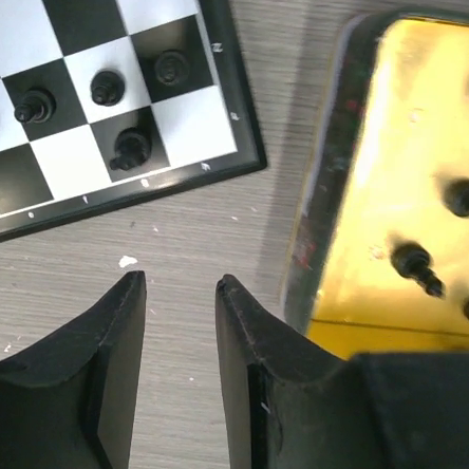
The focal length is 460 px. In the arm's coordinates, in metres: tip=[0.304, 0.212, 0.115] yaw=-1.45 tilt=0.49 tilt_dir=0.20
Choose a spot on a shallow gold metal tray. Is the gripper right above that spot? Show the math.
Shallow gold metal tray: pixel (323, 222)
Going straight down, the gripper lands at: (186, 195)
Gap right in the picture ≈ 0.063 m
Gap up in the picture ≈ -0.003 m
Picture right, in the arm's axes = (cos(yaw), sin(yaw)) = (cos(-1.45), sin(-1.45)) = (0.121, -0.993)
Picture up, in the arm's axes = (-sin(yaw), cos(yaw)) = (0.993, 0.121)
Move = gap right · picture right + gap up · picture up = 0.063 · (0.121, -0.993) + (-0.003) · (0.993, 0.121) = (0.005, -0.063) m
Goal = tip + move = (0.304, 0.212) + (0.005, -0.063) = (0.309, 0.149) m
Distance to move = √(0.005² + (-0.063)²) = 0.063 m
Lined up (within 0.02 m)? 0.063 ≥ 0.02, so no
